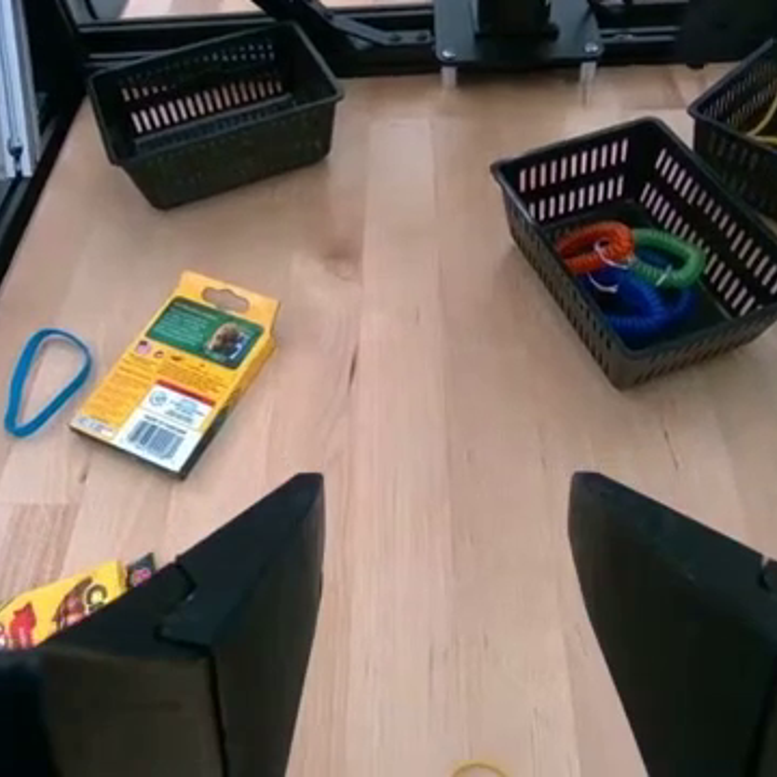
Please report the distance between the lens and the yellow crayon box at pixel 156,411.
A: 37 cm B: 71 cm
A
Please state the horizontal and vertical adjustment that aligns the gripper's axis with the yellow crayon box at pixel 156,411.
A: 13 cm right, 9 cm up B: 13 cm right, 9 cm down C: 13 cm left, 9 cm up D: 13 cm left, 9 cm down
D
